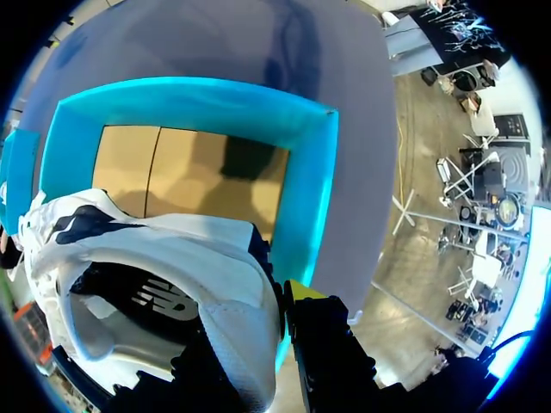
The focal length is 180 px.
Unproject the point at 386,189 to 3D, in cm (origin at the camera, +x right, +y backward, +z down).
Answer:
(22.7, -31.8, -4.3)

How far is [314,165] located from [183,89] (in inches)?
5.63

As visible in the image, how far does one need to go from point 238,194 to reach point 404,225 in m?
1.601

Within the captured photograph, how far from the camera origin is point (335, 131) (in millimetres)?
139

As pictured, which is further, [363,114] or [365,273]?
[365,273]

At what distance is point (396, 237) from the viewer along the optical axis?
4.289ft

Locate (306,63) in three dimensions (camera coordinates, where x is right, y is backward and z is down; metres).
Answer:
(0.062, -0.262, -0.285)

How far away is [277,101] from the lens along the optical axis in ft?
0.444

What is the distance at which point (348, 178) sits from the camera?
29.9 cm

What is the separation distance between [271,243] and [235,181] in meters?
0.111

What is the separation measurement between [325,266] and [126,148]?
1.343 ft

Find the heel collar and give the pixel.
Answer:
(173, 249)

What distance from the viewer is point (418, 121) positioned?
123.3 centimetres

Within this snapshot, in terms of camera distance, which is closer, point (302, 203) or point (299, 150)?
point (302, 203)

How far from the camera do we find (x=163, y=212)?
9.64 inches

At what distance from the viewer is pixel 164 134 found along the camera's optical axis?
232 millimetres

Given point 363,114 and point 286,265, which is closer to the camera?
point 286,265

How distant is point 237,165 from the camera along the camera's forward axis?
259mm
